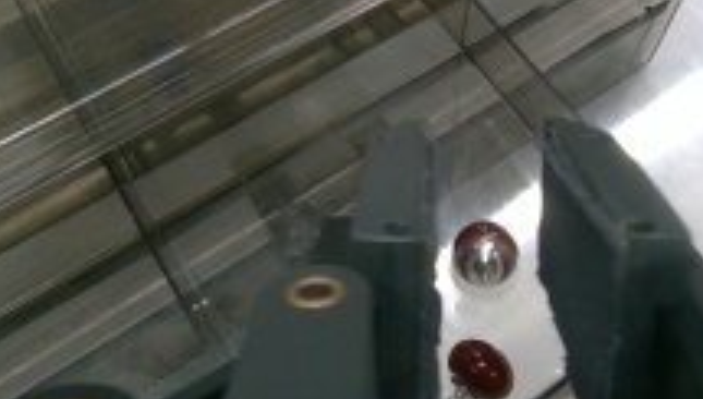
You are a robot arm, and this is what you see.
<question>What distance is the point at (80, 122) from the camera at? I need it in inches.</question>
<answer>It's 4.4 in away.</answer>
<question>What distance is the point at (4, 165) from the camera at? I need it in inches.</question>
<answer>It's 4.3 in away.</answer>
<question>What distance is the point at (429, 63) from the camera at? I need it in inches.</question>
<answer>It's 5.9 in away.</answer>
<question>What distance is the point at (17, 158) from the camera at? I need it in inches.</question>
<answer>It's 4.3 in away.</answer>
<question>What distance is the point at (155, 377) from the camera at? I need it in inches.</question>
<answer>It's 7.4 in away.</answer>
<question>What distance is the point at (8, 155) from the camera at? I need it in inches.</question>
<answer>It's 4.3 in away.</answer>
